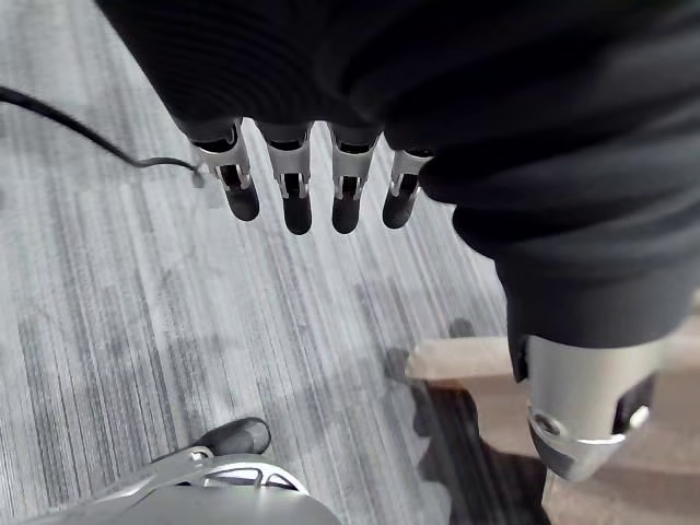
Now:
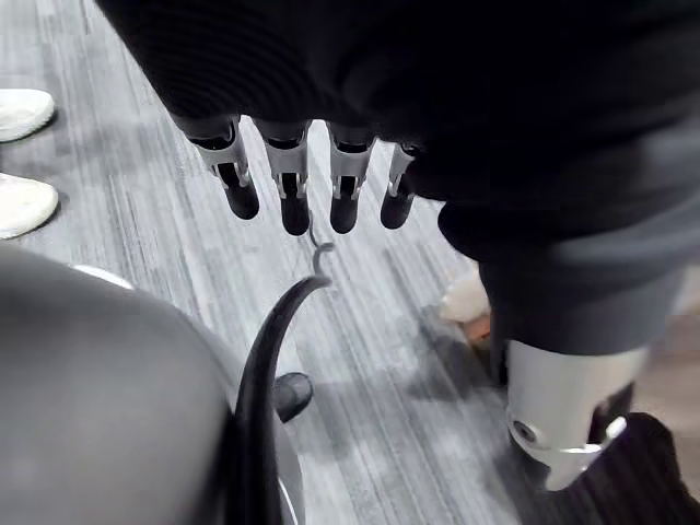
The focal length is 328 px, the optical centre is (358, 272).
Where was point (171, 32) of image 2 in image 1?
on the gripper
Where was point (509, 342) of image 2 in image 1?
on the gripper
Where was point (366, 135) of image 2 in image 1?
on the gripper
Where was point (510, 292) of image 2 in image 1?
on the gripper
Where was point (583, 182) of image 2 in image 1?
on the gripper
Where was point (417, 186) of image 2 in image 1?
on the gripper
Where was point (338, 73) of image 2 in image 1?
on the gripper
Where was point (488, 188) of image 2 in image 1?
on the gripper
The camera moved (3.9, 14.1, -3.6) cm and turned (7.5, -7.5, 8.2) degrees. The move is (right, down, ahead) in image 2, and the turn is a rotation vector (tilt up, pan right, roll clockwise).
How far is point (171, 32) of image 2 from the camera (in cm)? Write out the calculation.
Same point in image 1: it moves with the camera, so can't triangulate
Estimated depth ≈ 6.7 cm
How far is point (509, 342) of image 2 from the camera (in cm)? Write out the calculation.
Same point in image 1: it moves with the camera, so can't triangulate
Estimated depth ≈ 10.4 cm
